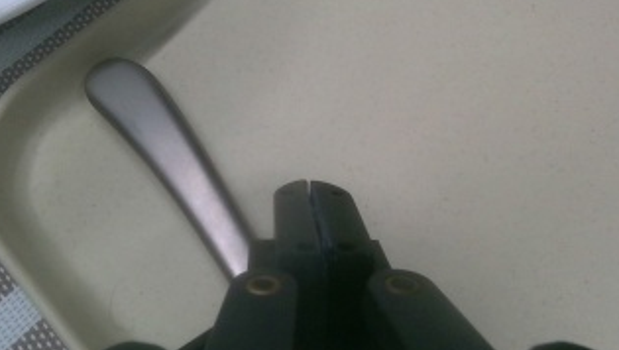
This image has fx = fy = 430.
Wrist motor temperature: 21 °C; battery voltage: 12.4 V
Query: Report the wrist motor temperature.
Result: The wrist motor temperature is 21 °C.
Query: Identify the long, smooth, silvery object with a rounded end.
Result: It is the handle of a metal utensil.
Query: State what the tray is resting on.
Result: The tray is on a grey and white patterned cloth or mat.
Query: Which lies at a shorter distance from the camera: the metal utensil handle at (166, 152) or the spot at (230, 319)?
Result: The spot at (230, 319) is nearer.
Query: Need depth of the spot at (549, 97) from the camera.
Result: 136 mm.
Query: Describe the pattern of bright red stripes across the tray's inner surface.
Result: The tray has no red stripes; its inner surface is a plain pale beige with faint speckles.
